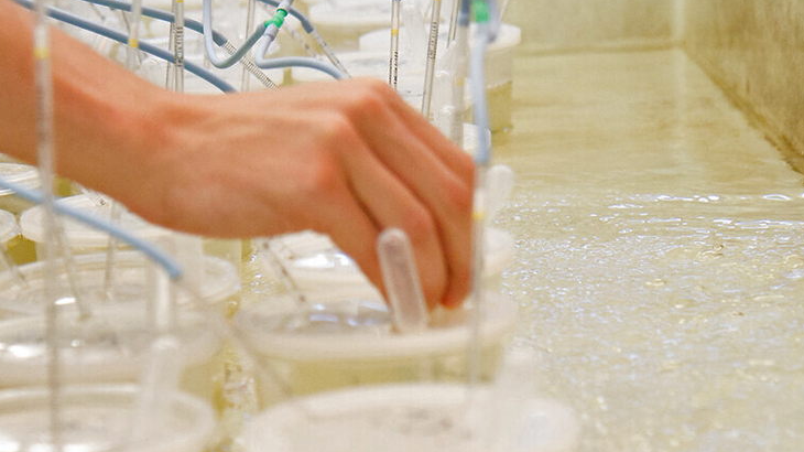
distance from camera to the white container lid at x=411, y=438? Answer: 0.815 m
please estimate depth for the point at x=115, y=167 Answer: 0.880 m
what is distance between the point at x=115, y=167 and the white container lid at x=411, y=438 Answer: 0.153 m
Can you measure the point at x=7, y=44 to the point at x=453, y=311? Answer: 0.193 m
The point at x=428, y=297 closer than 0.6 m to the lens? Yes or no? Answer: no
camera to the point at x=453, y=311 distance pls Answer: 0.905 m
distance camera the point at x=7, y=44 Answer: 0.868 m
